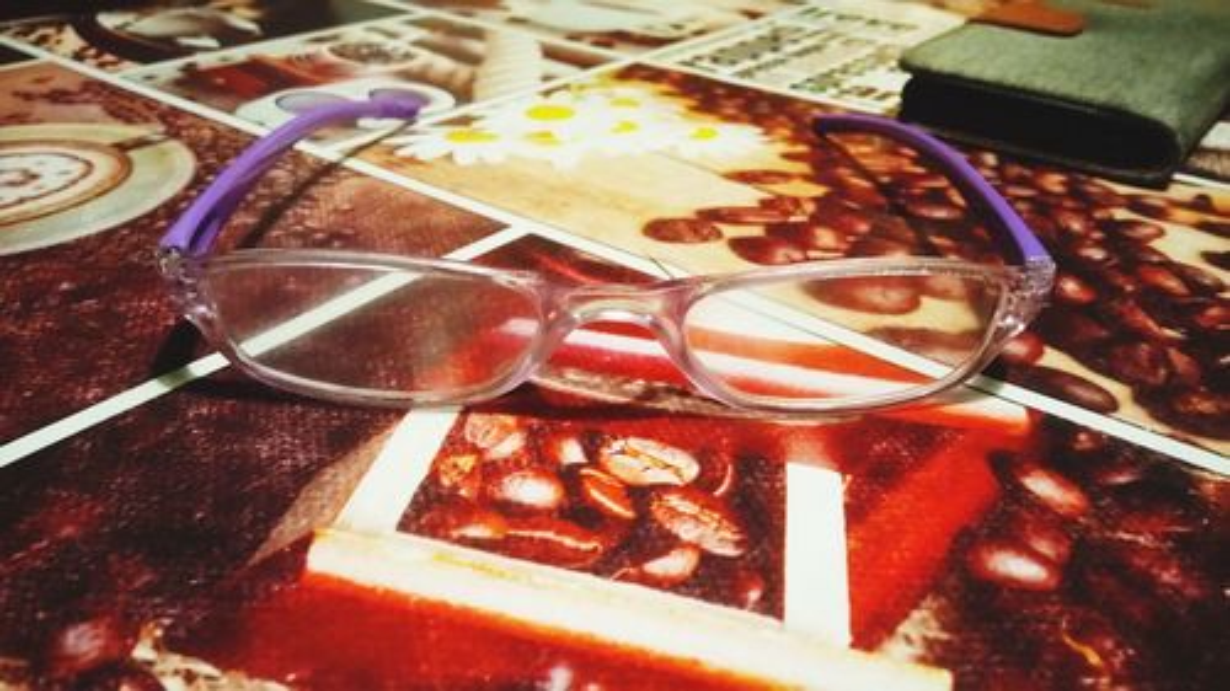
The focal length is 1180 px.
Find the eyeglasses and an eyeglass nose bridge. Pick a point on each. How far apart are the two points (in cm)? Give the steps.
Eyeglasses: at (537, 313), depth ≈ 18.2 cm
Eyeglass nose bridge: at (621, 311), depth ≈ 18.3 cm
Offset across the image ≈ 1.3 cm
Depth offset = 18.3 - 18.2 = 0.1 cm
Straight-line distance = √(offset across the image² + depth offset²) = √(1.3² + 0.1²) = 1.3 cm
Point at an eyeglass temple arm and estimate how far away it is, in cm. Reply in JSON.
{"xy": [259, 161], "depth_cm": 22.9}
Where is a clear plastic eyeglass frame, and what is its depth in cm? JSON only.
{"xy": [594, 298], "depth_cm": 18.2}
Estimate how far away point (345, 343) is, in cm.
18.6
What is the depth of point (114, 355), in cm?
17.9
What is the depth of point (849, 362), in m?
0.187
